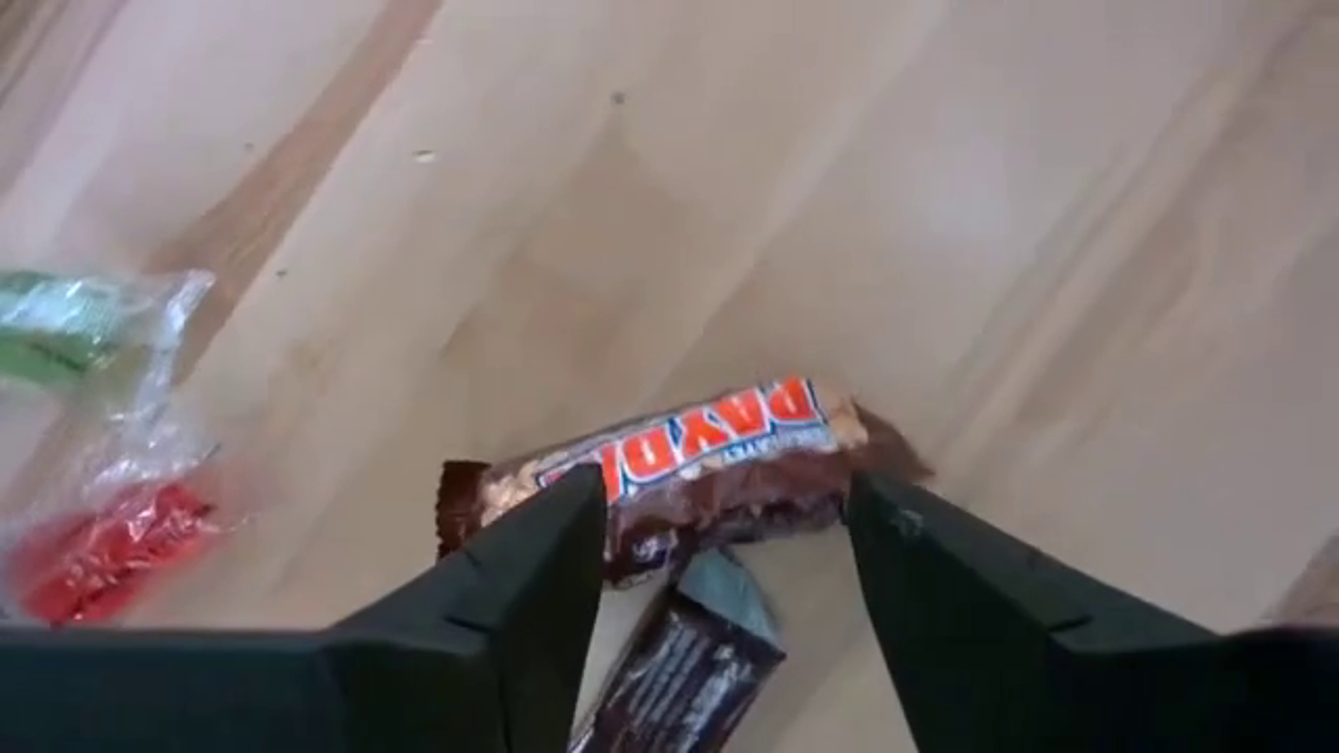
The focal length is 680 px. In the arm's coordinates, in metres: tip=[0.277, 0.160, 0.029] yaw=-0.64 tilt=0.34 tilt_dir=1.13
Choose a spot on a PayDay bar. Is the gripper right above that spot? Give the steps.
PayDay bar: at (681, 471)
Where the gripper would land: (735, 482)
Offset right in the image ≈ -0.010 m
Offset up in the image ≈ 0.002 m
Image right, in the arm's axes = (cos(yaw), sin(yaw)) = (cos(-0.64), sin(-0.64)) = (0.802, -0.597)
Image up, in the arm's axes = (-sin(yaw), cos(yaw)) = (0.597, 0.802)
Move = offset right × image right + offset up × image up = -0.010 × (0.802, -0.597) + 0.002 × (0.597, 0.802) = (-0.007, 0.008) m
Target = tip + move = (0.277, 0.160) + (-0.007, 0.008) = (0.270, 0.168) m
Distance to move = √((-0.007)² + 0.008²) = 0.011 m
Lined up (within 0.02 m)? 0.011 < 0.02, so yes
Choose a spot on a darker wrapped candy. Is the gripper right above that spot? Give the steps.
Darker wrapped candy: at (681, 668)
Where the gripper would land: (735, 482)
Offset right in the image ≈ -0.012 m
Offset up in the image ≈ -0.044 m
Image right, in the arm's axes = (cos(yaw), sin(yaw)) = (cos(-0.64), sin(-0.64)) = (0.802, -0.597)
Image up, in the arm's axes = (-sin(yaw), cos(yaw)) = (0.597, 0.802)
Move = offset right × image right + offset up × image up = -0.012 × (0.802, -0.597) + (-0.044) × (0.597, 0.802) = (-0.036, -0.028) m
Target = tip + move = (0.277, 0.160) + (-0.036, -0.028) = (0.241, 0.132) m
Distance to move = √((-0.036)² + (-0.028)²) = 0.046 m
Lined up (within 0.02 m)? 0.046 ≥ 0.02, so no
